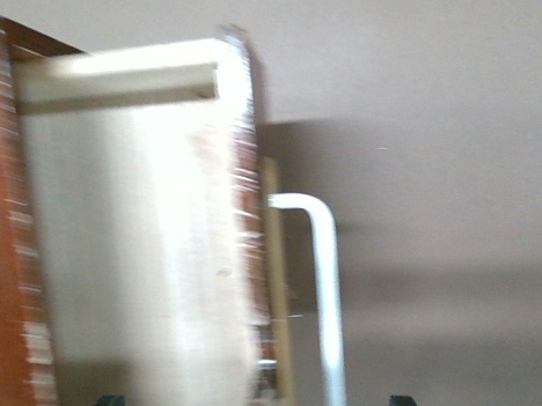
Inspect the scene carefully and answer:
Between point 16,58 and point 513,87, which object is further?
point 513,87

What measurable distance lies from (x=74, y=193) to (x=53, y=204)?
0.041ft

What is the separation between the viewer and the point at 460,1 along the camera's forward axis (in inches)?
14.25

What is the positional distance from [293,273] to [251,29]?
215 mm

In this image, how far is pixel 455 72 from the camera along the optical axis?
366 millimetres

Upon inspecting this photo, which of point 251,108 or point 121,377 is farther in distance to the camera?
point 121,377

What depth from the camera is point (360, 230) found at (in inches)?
15.32

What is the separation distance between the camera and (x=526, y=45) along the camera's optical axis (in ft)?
1.163

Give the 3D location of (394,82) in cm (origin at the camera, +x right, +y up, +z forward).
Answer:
(10.2, 9.9, 37.6)

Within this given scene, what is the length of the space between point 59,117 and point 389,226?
26.4 centimetres

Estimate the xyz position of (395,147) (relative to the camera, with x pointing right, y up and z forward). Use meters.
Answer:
(0.105, 0.046, 0.379)

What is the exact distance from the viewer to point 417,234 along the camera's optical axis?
38.1 centimetres

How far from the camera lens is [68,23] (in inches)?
16.74

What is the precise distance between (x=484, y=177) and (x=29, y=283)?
1.099ft

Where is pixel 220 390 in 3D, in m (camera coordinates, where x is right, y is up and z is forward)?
(-0.032, -0.119, 0.278)

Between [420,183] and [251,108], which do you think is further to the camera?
[420,183]

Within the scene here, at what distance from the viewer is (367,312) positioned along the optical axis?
39.3cm

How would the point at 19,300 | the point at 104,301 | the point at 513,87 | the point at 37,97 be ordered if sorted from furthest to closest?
the point at 513,87 > the point at 104,301 > the point at 37,97 > the point at 19,300

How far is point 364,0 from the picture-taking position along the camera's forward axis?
37.6cm

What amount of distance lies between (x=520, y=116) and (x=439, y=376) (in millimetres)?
232

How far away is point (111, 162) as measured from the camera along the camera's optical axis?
0.267 m

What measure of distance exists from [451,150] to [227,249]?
21.1 centimetres

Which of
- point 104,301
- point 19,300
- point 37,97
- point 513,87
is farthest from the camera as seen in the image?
point 513,87
